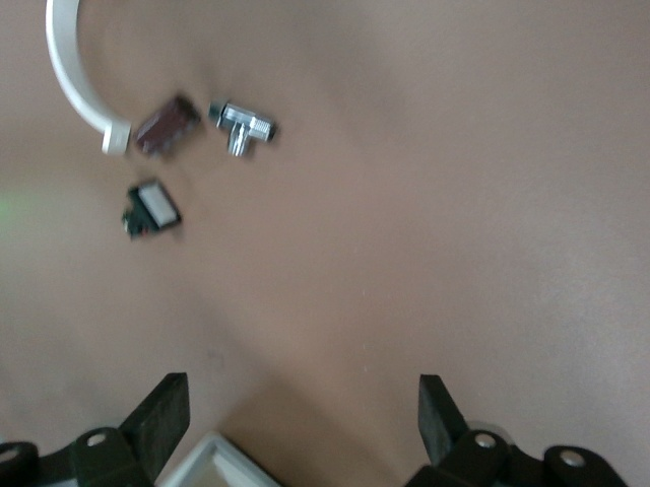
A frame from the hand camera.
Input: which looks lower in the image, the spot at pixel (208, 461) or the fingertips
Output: the spot at pixel (208, 461)
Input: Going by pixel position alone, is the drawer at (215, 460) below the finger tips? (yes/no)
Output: yes
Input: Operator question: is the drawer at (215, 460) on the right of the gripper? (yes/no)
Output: no
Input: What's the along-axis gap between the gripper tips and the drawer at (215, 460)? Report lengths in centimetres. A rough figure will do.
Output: 28 cm
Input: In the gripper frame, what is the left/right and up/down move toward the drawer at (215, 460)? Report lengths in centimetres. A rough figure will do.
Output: 12 cm to the left, then 22 cm down
